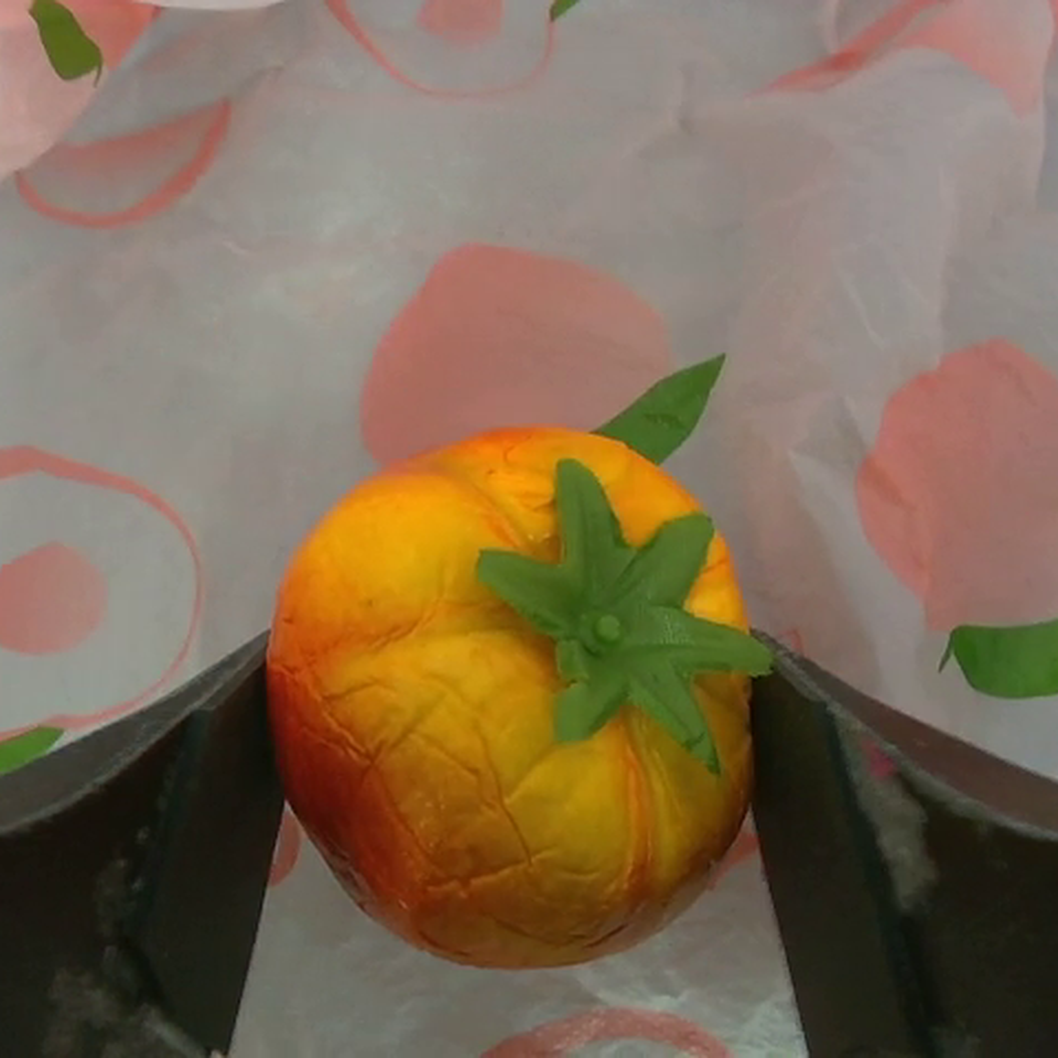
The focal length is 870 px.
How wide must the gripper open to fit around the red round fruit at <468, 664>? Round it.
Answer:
About 7 centimeters across.
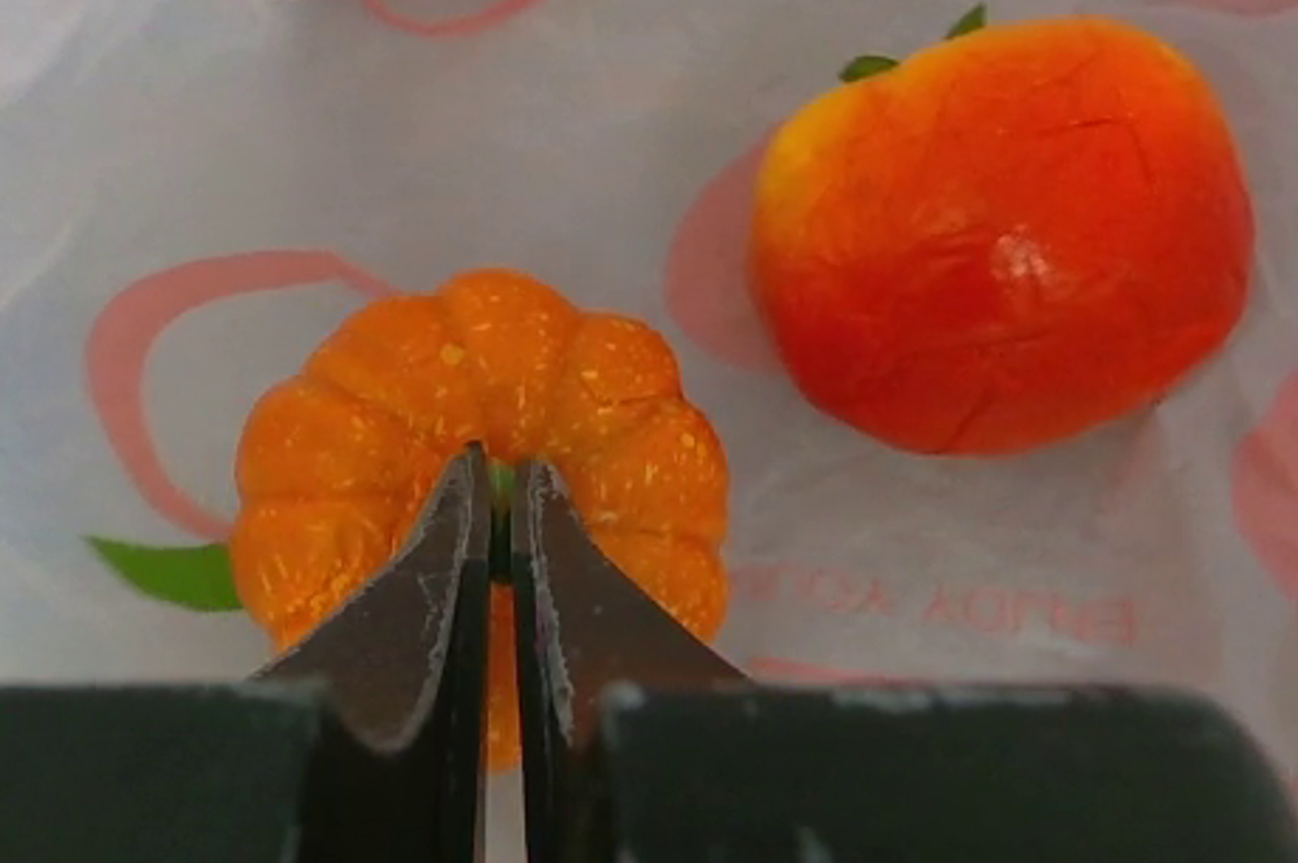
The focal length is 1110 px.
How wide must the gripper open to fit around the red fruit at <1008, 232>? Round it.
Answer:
About 7 centimeters across.
